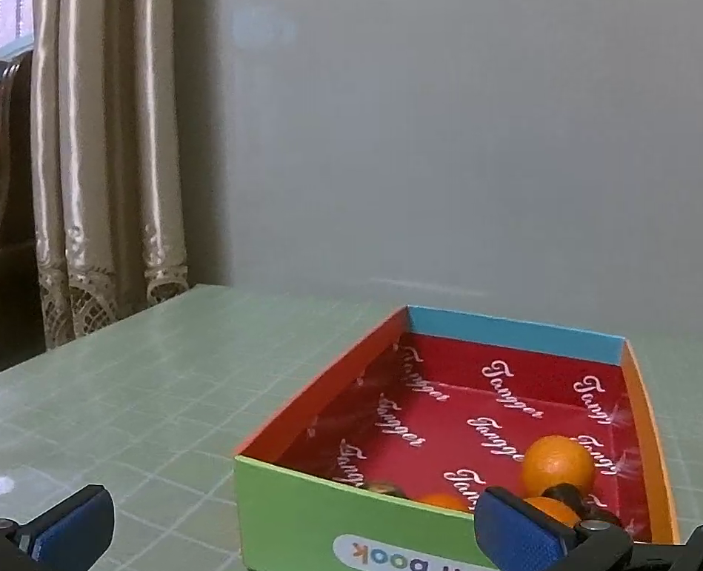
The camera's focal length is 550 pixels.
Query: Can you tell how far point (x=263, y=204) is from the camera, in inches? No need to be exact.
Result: 29
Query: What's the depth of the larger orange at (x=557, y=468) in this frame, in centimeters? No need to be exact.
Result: 24
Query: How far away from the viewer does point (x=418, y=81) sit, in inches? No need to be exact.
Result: 25
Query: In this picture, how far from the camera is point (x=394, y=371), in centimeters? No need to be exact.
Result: 39
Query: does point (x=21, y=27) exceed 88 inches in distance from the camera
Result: no
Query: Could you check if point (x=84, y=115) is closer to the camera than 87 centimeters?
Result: yes
